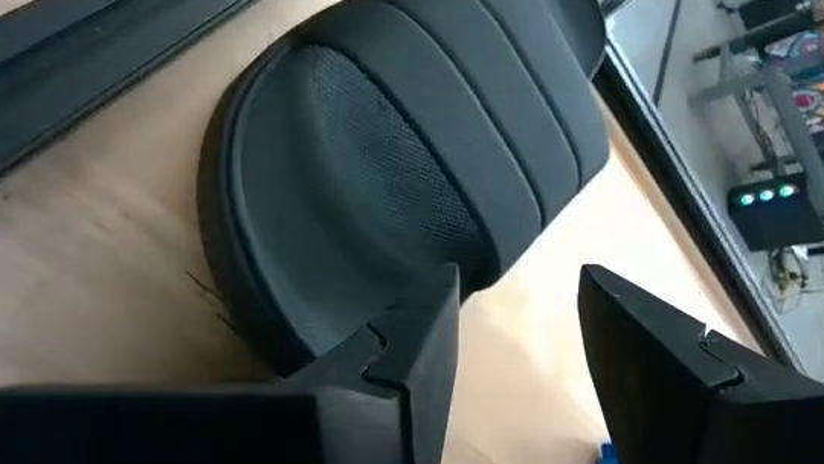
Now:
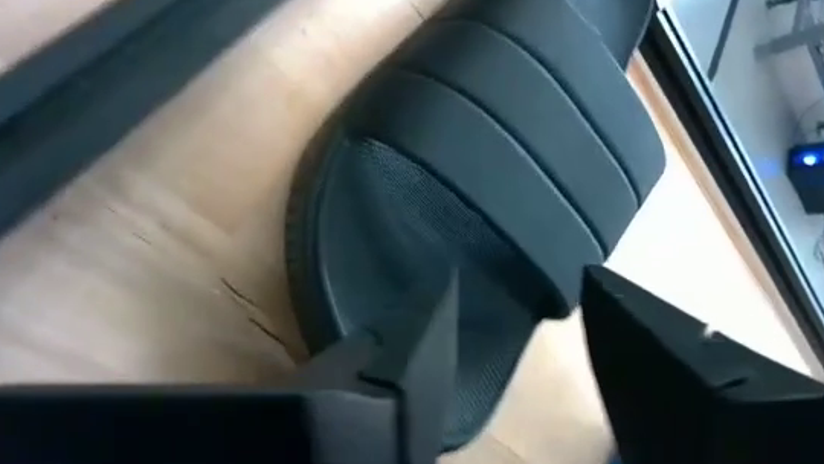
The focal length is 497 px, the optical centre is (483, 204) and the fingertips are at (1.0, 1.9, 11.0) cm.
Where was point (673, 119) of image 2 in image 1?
[624, 138]
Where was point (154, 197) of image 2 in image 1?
[115, 185]
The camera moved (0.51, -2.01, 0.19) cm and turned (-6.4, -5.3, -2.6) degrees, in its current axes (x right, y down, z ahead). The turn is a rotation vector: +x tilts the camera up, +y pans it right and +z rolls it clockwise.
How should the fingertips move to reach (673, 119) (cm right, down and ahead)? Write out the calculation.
Match in image 1: (624, 138)
Lens distortion: small
Corrected for the turn = (624, 138) rotated by (6.4, 5.3, 2.6) degrees = (683, 85)
Parallax in y = 85 − 119 = -34 px
Pixels from centre = 85 − 204 = -119 px
Depth = (focal length × move down − pixels from centre × move ahead) / parallax = (497 × (-2.01) − (-119) × 0.19) / (-34) = (-998.97 − (-22.61)) / (-34) = -976.36 / (-34) = 28.7 cm
Right of the camera = (x − centre x) × depth / focal length = (673 − 483) × 28.7 / 497 = 11.0 cm
Down from the camera = (y − centre y) × depth / focal length = (119 − 204) × 28.7 / 497 = -4.9 cm
From the fingertips = (right, down, depth) − fingertips = (11.0, -4.9, 28.7) − (1.0, 1.9, 11.0) = (10.0, -6.8, 17.7) cm
Would closing now pinch that exact spot? no
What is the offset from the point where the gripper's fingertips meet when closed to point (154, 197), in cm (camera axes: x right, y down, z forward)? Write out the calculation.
Match in image 1: (115, 185)
Lens distortion: small
Corrected for the turn = (115, 185) rotated by (6.4, 5.3, 2.6) degrees = (180, 117)
Parallax in y = 117 − 197 = -80 px
Pixels from centre = 117 − 204 = -87 px
Depth = (focal length × move down − pixels from centre × move ahead) / parallax = (497 × (-2.01) − (-87) × 0.19) / (-80) = (-998.97 − (-16.53)) / (-80) = -982.44 / (-80) = 12.3 cm
Right of the camera = (x − centre x) × depth / focal length = (154 − 483) × 12.3 / 497 = -8.1 cm
Down from the camera = (y − centre y) × depth / focal length = (197 − 204) × 12.3 / 497 = -0.2 cm
From the fingertips = (right, down, depth) − fingertips = (-8.1, -0.2, 12.3) − (1.0, 1.9, 11.0) = (-9.1, -2.1, 1.3) cm
Would closing now pinch that exact spot? no
